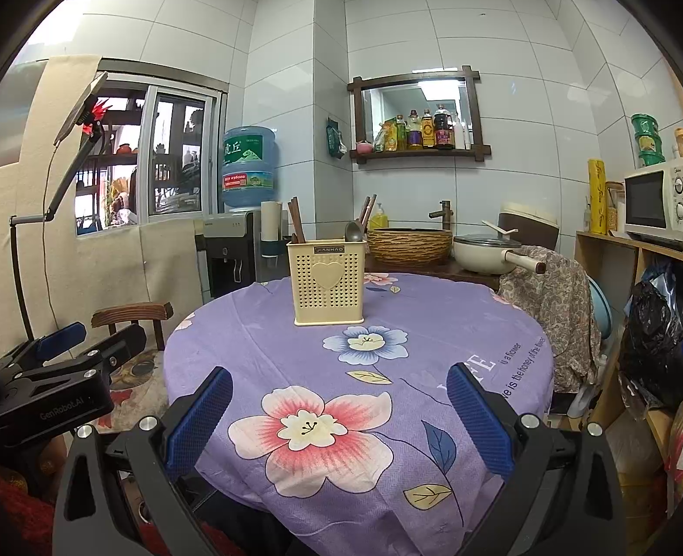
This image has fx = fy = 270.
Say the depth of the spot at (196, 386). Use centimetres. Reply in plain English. From the viewpoint of this photo, the spot at (196, 386) is 29.2 centimetres away.
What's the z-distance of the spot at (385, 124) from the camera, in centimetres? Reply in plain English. Seen from the camera, the spot at (385, 124) lies at a depth of 127.7 centimetres.
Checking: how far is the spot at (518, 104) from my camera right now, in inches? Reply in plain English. From where the picture was taken, the spot at (518, 104) is about 38.0 inches away.
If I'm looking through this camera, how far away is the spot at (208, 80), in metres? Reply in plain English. Measured from the camera, the spot at (208, 80) is 1.022 metres away.
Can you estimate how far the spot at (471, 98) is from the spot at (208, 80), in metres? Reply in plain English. The actual distance between the spot at (208, 80) and the spot at (471, 98) is close to 1.407 metres.
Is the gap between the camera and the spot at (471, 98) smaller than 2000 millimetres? yes
